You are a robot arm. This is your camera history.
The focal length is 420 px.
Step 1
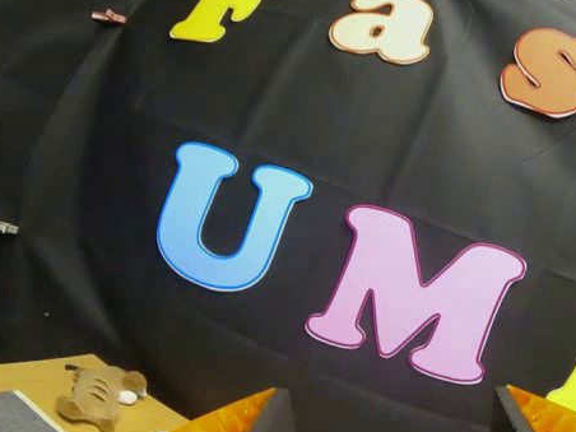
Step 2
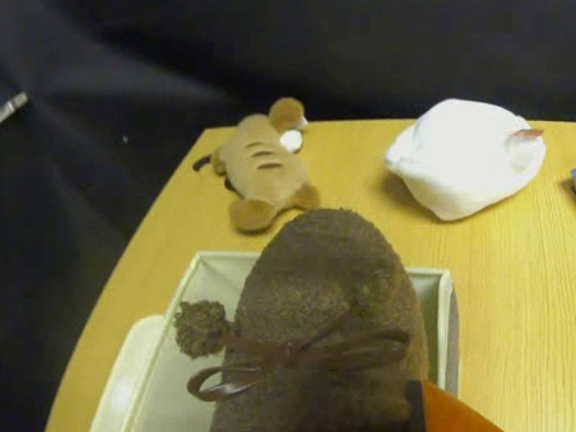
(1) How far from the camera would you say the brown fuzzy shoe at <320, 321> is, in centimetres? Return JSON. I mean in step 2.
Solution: {"value_cm": 14.7}
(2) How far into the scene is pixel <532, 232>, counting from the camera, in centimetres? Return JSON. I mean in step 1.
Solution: {"value_cm": 72.0}
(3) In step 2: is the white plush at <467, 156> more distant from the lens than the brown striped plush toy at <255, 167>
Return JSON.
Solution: {"value": false}
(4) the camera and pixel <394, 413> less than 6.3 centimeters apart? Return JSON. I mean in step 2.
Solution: {"value": false}
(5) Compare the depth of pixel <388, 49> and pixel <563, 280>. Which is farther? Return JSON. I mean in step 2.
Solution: {"value": "pixel <388, 49>"}
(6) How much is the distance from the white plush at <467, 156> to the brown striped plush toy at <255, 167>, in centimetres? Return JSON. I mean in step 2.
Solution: {"value_cm": 26.9}
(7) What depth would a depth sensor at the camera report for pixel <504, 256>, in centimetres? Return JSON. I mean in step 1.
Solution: {"value_cm": 72.3}
